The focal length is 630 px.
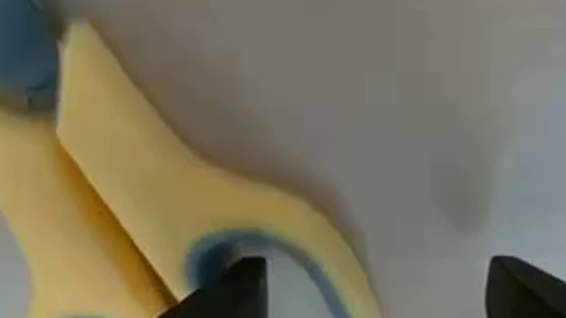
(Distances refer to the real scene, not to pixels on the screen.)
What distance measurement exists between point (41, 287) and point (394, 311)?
0.068m

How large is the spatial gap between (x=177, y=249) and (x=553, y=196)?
67 mm

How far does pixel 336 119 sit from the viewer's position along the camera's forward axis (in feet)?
0.338

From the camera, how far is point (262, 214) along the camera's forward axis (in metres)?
0.104

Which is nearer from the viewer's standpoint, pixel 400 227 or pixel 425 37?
pixel 425 37

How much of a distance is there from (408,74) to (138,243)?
0.051 metres

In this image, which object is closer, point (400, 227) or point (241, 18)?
point (241, 18)

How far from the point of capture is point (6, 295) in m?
0.127

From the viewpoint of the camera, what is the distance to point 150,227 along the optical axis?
0.333ft

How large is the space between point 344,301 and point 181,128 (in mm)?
43

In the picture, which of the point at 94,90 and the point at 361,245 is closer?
the point at 94,90

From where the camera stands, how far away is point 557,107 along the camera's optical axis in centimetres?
10.1

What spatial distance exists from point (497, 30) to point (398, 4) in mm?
16

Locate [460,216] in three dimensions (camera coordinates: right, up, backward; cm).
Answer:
(3.3, -1.1, -11.4)

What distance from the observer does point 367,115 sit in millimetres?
102

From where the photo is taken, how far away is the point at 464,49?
9.5cm

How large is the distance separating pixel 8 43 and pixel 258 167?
0.043 metres

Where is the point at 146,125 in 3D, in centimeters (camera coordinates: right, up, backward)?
(-2.1, 0.5, -9.6)

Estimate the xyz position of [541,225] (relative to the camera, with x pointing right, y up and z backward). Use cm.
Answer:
(4.9, -1.3, -11.5)

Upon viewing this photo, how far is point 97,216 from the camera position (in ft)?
0.336

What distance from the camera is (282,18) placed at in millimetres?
93
